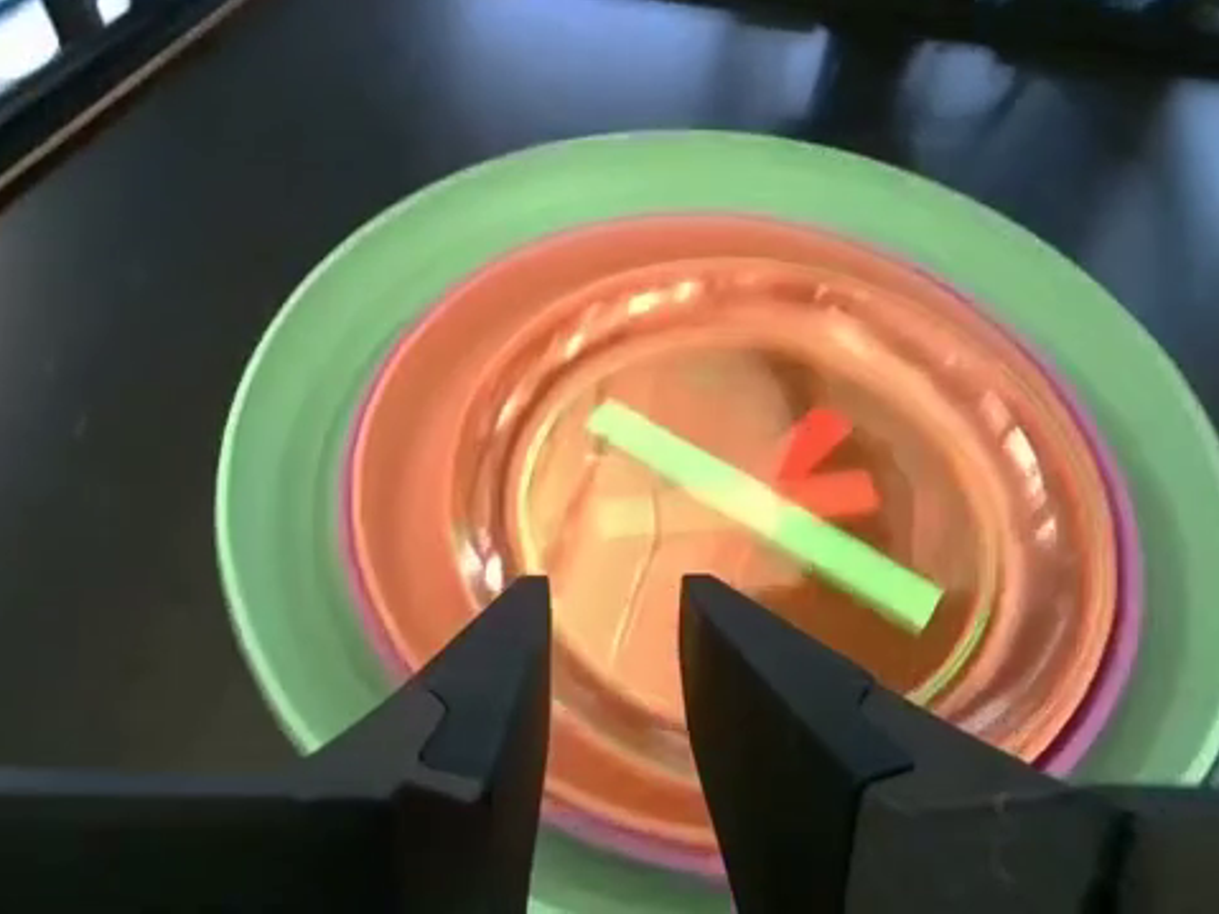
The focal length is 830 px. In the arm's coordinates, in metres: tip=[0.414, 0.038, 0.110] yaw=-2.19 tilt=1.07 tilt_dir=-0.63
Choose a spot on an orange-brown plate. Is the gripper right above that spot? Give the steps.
Orange-brown plate: pixel (477, 444)
Spot straight below the gripper: (582, 790)
Gap right in the picture: about -0.024 m
Gap up in the picture: about 0.086 m
Picture right, in the arm's axes = (cos(yaw), sin(yaw)) = (cos(-2.19), sin(-2.19)) = (-0.580, -0.814)
Picture up, in the arm's axes = (-sin(yaw), cos(yaw)) = (0.814, -0.580)
Move = gap right * picture right + gap up * picture up = -0.024 * (-0.580, -0.814) + 0.086 * (0.814, -0.580) = (0.084, -0.030) m
Target = tip + move = (0.414, 0.038) + (0.084, -0.030) = (0.498, 0.008) m
Distance to move = sqrt(0.084^2 + (-0.030)^2) = 0.089 m
Lined up (within 0.02 m)? 0.089 >= 0.02, so no
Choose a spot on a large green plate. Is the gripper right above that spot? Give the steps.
Large green plate: pixel (281, 482)
Spot straight below the gripper: (582, 790)
Gap right in the picture: about -0.073 m
Gap up in the picture: about 0.075 m
Picture right, in the arm's axes = (cos(yaw), sin(yaw)) = (cos(-2.19), sin(-2.19)) = (-0.580, -0.814)
Picture up, in the arm's axes = (-sin(yaw), cos(yaw)) = (0.814, -0.580)
Move = gap right * picture right + gap up * picture up = -0.073 * (-0.580, -0.814) + 0.075 * (0.814, -0.580) = (0.103, 0.016) m
Target = tip + move = (0.414, 0.038) + (0.103, 0.016) = (0.517, 0.054) m
Distance to move = sqrt(0.103^2 + 0.016^2) = 0.104 m
Lined up (within 0.02 m)? 0.104 >= 0.02, so no
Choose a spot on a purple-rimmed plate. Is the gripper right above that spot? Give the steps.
Purple-rimmed plate: pixel (1118, 645)
Spot straight below the gripper: (582, 790)
Gap right in the picture: about 0.112 m
Gap up in the picture: about 0.026 m
Picture right, in the arm's axes = (cos(yaw), sin(yaw)) = (cos(-2.19), sin(-2.19)) = (-0.580, -0.814)
Picture up, in the arm's axes = (-sin(yaw), cos(yaw)) = (0.814, -0.580)
Move = gap right * picture right + gap up * picture up = 0.112 * (-0.580, -0.814) + 0.026 * (0.814, -0.580) = (-0.044, -0.106) m
Target = tip + move = (0.414, 0.038) + (-0.044, -0.106) = (0.370, -0.068) m
Distance to move = sqrt((-0.044)^2 + (-0.106)^2) = 0.115 m
Lined up (within 0.02 m)? 0.115 >= 0.02, so no
